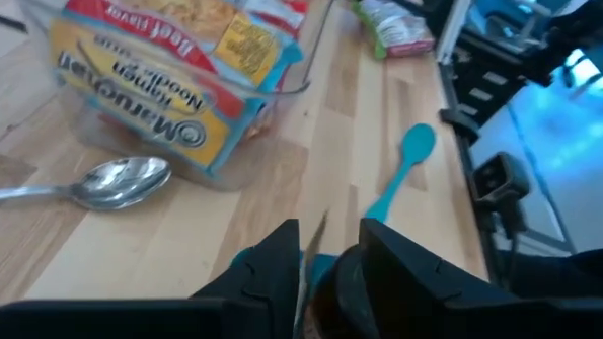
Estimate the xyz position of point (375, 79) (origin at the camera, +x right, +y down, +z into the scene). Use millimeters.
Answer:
(102, -125, 456)

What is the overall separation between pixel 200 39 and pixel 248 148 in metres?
0.103

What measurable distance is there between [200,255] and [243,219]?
0.043 meters

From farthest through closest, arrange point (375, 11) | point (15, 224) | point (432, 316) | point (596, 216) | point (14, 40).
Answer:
point (596, 216) > point (375, 11) > point (14, 40) > point (15, 224) > point (432, 316)

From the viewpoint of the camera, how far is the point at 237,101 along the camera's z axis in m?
0.222

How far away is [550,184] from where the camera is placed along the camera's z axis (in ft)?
7.294

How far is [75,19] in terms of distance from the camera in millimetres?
188

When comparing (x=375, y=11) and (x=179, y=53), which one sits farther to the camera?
(x=375, y=11)

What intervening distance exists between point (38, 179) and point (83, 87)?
7.0cm

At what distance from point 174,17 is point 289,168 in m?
0.147

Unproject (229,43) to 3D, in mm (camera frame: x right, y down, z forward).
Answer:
(-46, -80, 210)

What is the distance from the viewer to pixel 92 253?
19.6 cm

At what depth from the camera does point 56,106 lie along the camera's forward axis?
0.254 meters

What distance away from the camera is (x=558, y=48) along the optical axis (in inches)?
24.75

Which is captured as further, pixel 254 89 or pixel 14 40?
pixel 14 40

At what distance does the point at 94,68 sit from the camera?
0.193 m

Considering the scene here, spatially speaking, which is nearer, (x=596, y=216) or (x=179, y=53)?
(x=179, y=53)

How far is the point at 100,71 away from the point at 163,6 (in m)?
0.054

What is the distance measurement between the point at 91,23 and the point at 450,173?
0.356 meters

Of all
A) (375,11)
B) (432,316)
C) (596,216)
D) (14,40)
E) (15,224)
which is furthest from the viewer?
(596,216)

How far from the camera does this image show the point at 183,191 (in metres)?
0.243

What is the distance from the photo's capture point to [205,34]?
0.205 metres

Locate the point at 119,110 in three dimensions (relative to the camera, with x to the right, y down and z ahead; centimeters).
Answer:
(-11.5, -3.7, 20.8)
